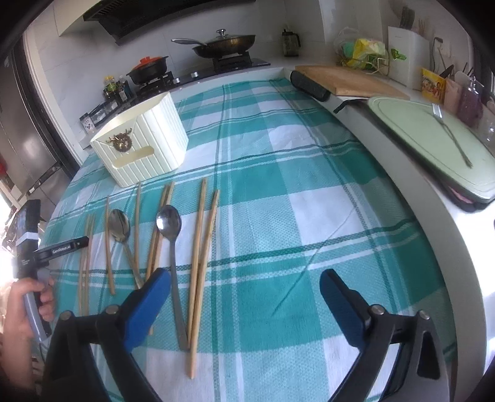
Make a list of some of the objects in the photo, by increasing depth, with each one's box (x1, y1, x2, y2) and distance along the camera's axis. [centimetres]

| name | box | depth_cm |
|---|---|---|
| wooden chopstick | [187, 177, 207, 348] | 19.2 |
| wooden chopstick | [146, 184, 168, 280] | 22.1 |
| metal spoon | [156, 205, 189, 351] | 23.0 |
| wooden chopstick | [153, 181, 175, 272] | 23.1 |
| metal spoon | [109, 209, 144, 289] | 24.6 |
| white plastic basket | [90, 92, 188, 187] | 25.5 |
| wooden cutting board | [295, 66, 410, 100] | 30.6 |
| black pot | [127, 56, 168, 85] | 65.3 |

